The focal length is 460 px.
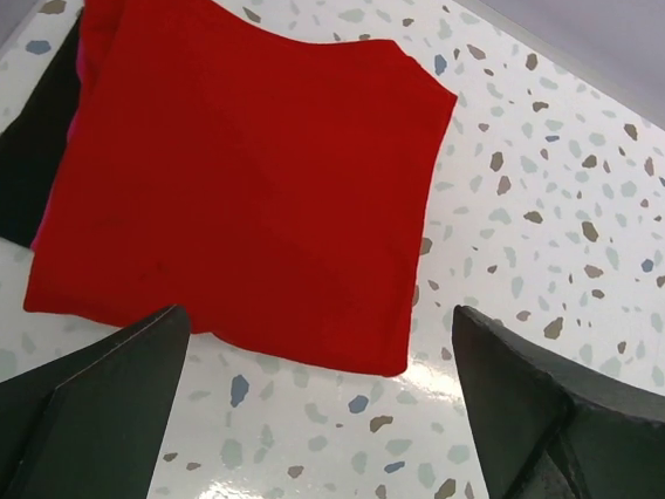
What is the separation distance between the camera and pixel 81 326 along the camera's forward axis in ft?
1.014

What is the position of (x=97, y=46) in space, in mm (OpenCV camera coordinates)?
(-146, -126, 282)

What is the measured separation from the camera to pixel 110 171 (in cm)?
26.2

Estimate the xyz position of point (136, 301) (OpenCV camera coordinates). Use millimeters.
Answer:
(-108, 29, 253)

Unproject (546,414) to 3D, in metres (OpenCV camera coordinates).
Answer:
(0.039, 0.030, 0.083)

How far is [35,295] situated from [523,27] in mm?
476

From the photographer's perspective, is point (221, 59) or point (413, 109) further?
point (413, 109)

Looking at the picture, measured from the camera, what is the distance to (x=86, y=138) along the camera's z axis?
0.859 feet

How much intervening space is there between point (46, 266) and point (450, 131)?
1.062 ft

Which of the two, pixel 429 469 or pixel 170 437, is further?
pixel 429 469

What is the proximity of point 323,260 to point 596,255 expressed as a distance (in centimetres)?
28.5

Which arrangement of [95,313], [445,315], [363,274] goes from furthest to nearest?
[445,315], [363,274], [95,313]

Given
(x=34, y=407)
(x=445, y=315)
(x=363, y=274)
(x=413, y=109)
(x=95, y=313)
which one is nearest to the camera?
(x=34, y=407)

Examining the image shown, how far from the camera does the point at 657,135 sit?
1.523ft

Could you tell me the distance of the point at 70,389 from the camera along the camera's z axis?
86 mm

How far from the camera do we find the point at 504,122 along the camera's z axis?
42.0cm

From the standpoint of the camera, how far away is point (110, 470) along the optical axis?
0.330 feet

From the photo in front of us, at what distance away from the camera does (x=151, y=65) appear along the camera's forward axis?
0.914ft

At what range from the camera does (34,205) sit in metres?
0.295

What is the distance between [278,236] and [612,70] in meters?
0.414

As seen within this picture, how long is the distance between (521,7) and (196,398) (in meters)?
0.463

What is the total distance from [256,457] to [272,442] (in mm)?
14
